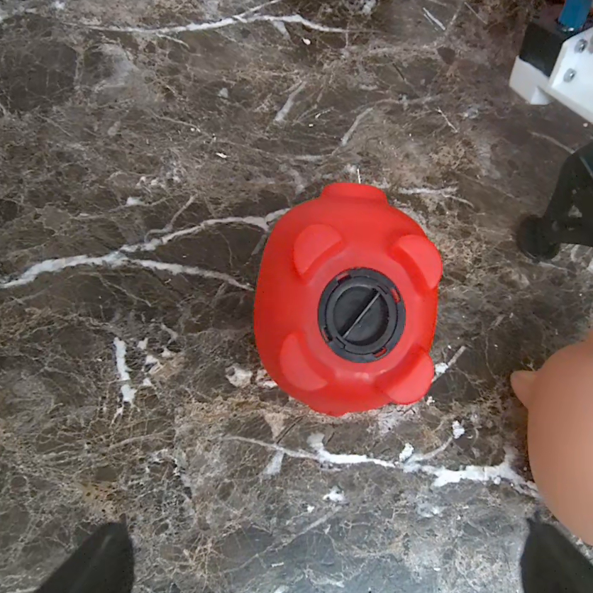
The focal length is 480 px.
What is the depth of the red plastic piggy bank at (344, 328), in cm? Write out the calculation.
Actual span: about 11.6 cm
Endpoints: (337, 415), (357, 184)
Span in pixels = sqrt((357 - 337)^2 + (415 - 184)^2) = 232 px
Depth = focal length * actual span / span in pixels = 480 * 11.6 / 232 = 24.0 cm
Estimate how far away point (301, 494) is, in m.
0.297
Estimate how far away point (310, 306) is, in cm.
23.1
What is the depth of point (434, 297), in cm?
24.5
